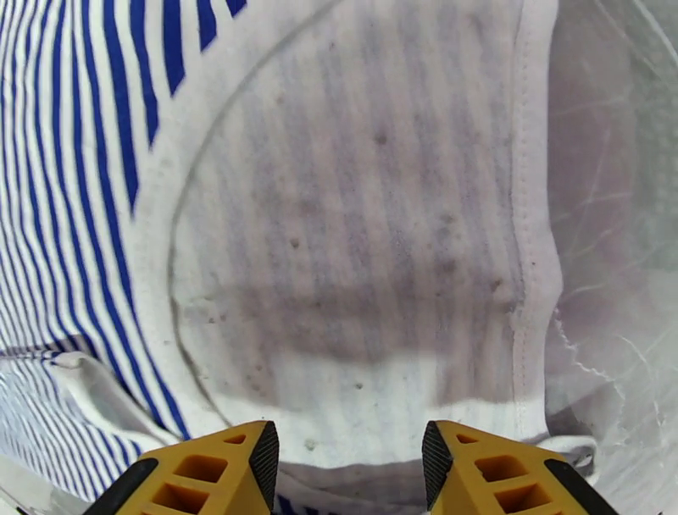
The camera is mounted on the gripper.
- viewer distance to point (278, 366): 0.095 metres
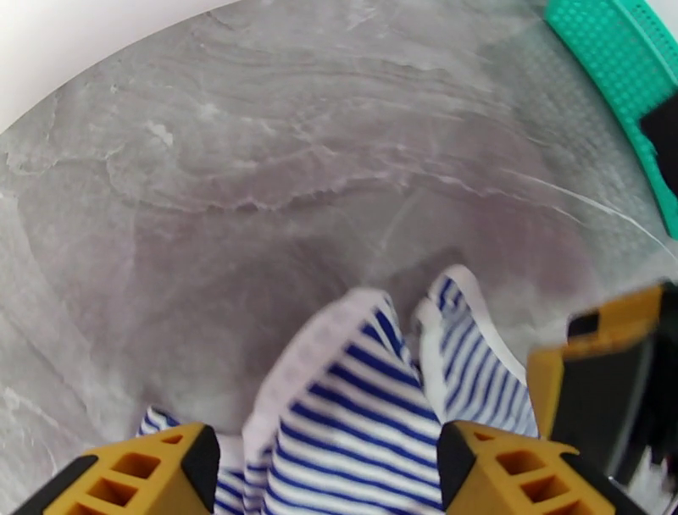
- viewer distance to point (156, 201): 0.170 metres
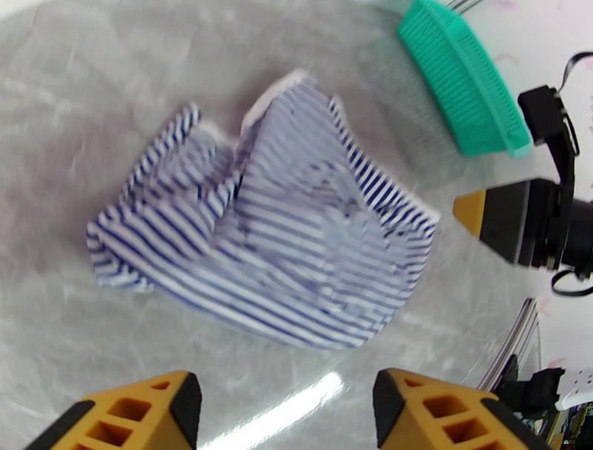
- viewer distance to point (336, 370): 0.266 metres
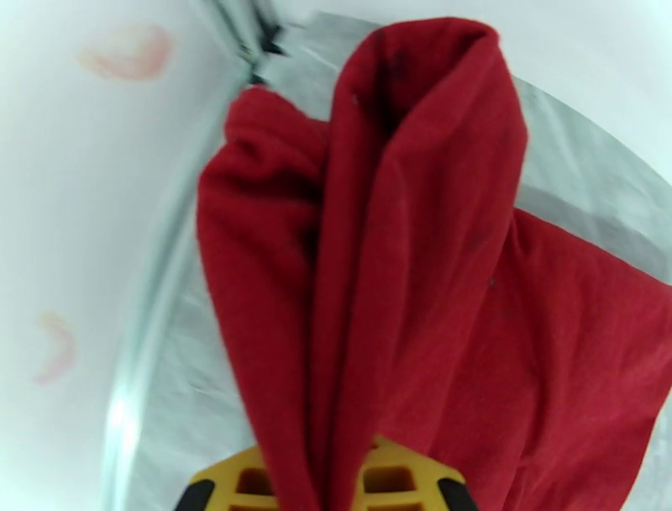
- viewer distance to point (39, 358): 0.161 metres
